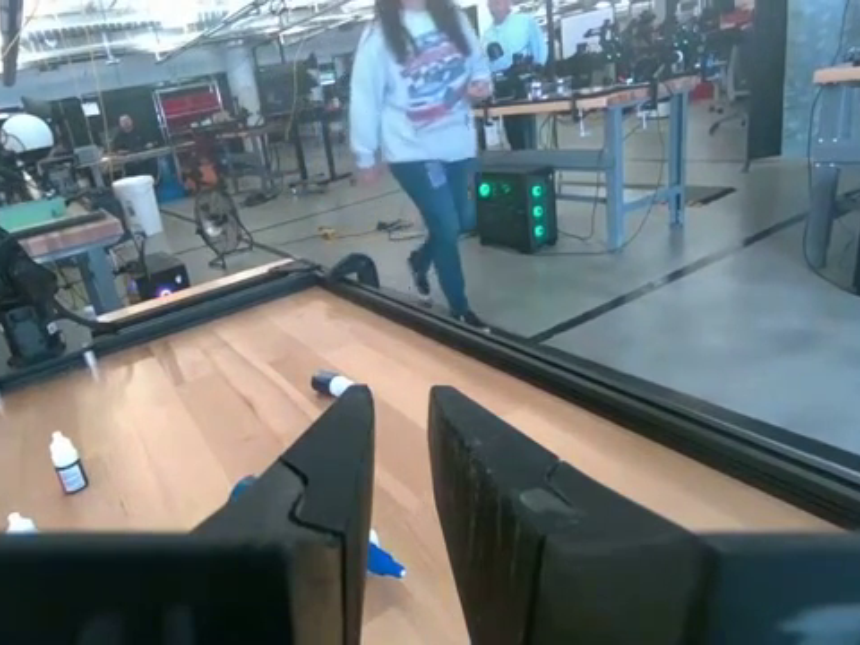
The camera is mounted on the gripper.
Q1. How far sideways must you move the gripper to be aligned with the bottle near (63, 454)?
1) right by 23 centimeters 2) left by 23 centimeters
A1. 2) left by 23 centimeters

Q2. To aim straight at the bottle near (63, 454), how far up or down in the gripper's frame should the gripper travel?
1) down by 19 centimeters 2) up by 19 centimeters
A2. 1) down by 19 centimeters

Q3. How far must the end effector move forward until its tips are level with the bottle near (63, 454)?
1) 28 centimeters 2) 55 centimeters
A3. 1) 28 centimeters

